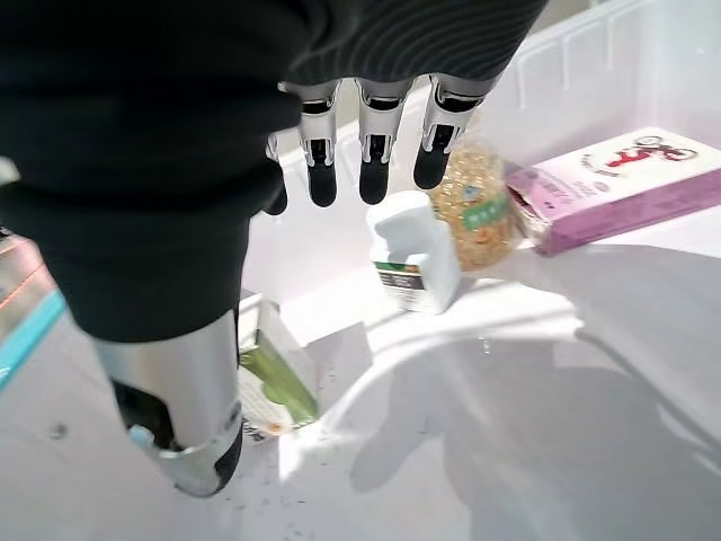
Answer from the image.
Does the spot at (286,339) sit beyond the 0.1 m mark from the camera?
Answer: yes
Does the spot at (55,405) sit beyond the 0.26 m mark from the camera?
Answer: no
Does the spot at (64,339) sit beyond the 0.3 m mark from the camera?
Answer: no
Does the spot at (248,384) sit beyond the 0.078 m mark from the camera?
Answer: yes
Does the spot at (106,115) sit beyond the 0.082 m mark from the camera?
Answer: no
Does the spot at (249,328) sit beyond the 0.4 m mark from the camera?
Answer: no
